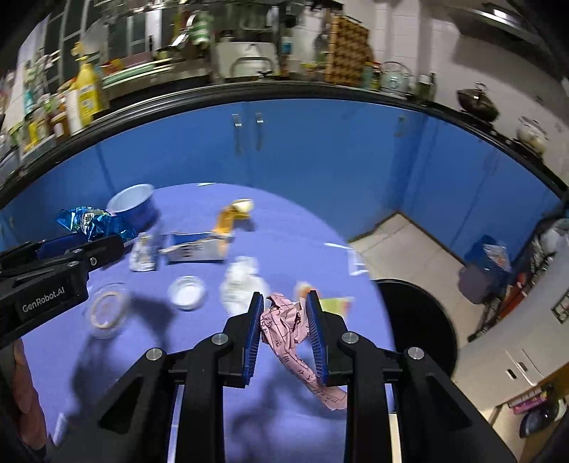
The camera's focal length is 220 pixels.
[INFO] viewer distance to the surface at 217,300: 23.0 cm
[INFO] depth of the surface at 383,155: 88.6 cm
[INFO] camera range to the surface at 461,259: 105.0 cm
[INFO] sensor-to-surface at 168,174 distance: 46.9 cm
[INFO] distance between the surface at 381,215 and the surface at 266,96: 101.8 cm
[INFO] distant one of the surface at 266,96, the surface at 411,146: The surface at 411,146
